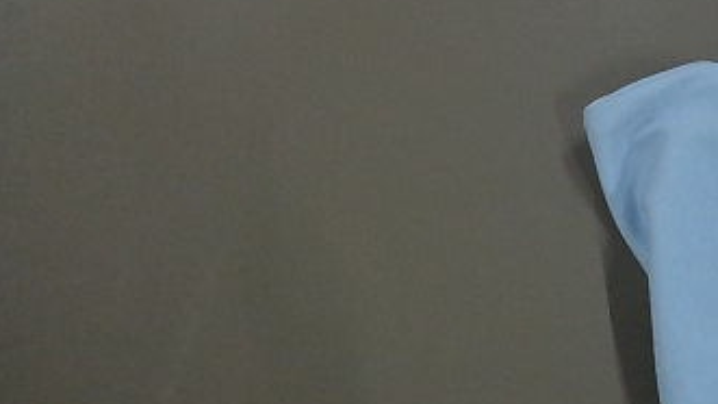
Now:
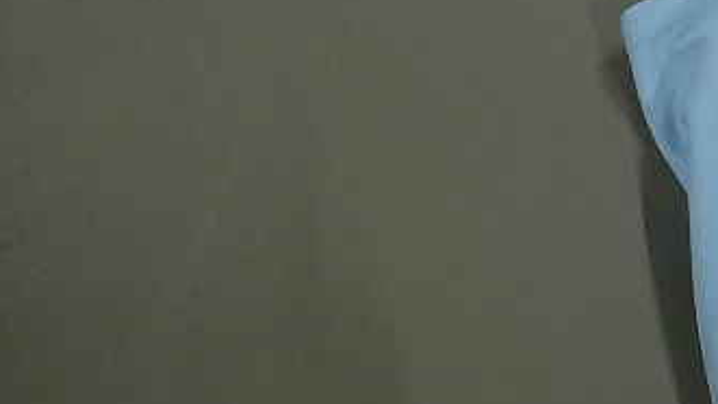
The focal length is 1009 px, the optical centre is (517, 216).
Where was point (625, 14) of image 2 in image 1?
[587, 109]
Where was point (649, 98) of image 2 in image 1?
[612, 188]
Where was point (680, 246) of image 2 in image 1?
[643, 329]
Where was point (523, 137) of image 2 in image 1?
[493, 228]
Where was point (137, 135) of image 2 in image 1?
[125, 237]
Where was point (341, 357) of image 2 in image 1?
out of view
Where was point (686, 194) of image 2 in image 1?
[647, 279]
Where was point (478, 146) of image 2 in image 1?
[449, 238]
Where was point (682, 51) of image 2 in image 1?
[641, 141]
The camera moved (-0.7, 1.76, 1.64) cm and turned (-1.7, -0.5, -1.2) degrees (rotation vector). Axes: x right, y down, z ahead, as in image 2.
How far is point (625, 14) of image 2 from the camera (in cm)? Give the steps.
Match in image 1: (587, 109)
Lens distortion: small
With the camera's turn undone = (587, 109) rotated by (1.7, 0.5, 1.2) degrees = (599, 80)
Parallax in y = 80 - 14 = 66 px
Pixels from centre = 80 - 216 = -136 px
Depth = (focal length * move down - pixels from centre * move ahead) / parallax = (1009 * 1.76 - (-136) * 1.64) / 66 = (1775.84 - (-223.04)) / 66 = 1998.88 / 66 = 30.3 cm
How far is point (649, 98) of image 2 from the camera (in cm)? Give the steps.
Match in image 1: (612, 188)
Lens distortion: small
With the camera's turn undone = (612, 188) rotated by (1.7, 0.5, 1.2) degrees = (622, 160)
Parallax in y = 160 - 98 = 62 px
Pixels from centre = 160 - 216 = -56 px
Depth = (focal length * move down - pixels from centre * move ahead) / parallax = (1009 * 1.76 - (-56) * 1.64) / 62 = (1775.84 - (-91.84)) / 62 = 1867.68 / 62 = 30.1 cm
